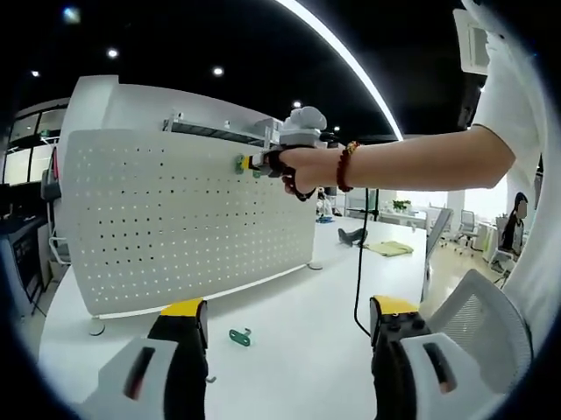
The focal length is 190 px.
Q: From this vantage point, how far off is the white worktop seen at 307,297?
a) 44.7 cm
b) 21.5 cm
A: a)
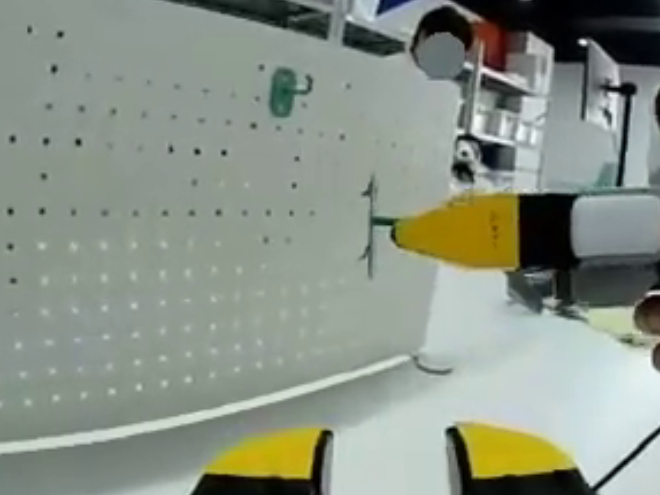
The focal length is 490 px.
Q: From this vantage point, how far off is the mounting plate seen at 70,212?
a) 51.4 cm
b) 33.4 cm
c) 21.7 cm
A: b)
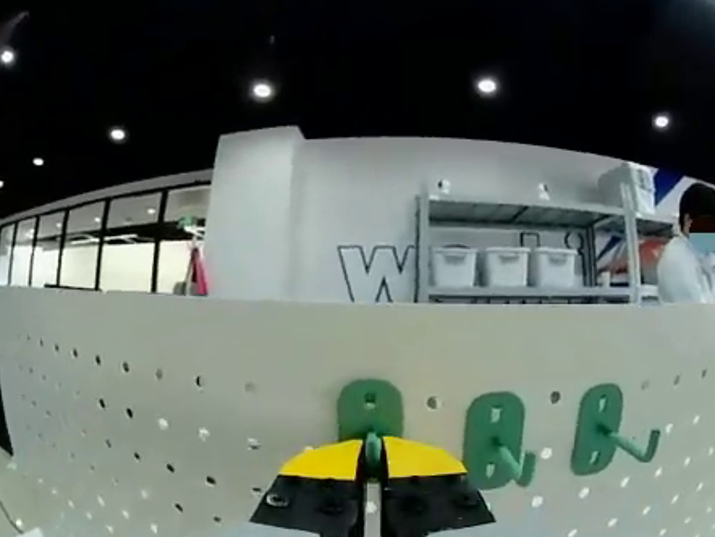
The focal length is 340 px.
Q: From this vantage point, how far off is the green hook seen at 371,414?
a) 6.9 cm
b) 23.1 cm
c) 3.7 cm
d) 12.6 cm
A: d)
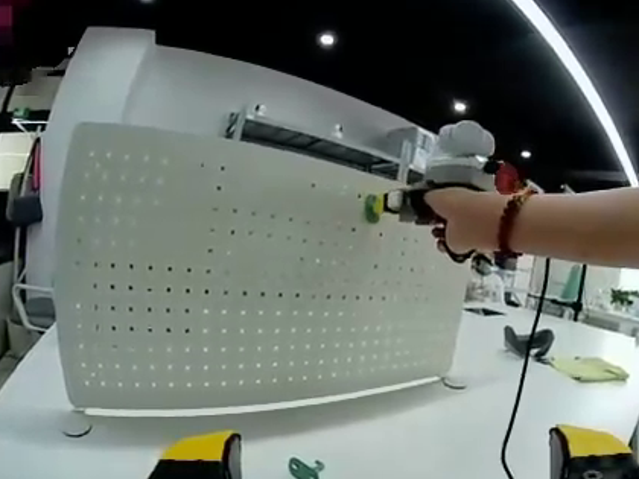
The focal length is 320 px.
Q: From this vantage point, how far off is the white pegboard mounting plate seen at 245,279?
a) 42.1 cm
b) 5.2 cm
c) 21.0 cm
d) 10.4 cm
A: a)
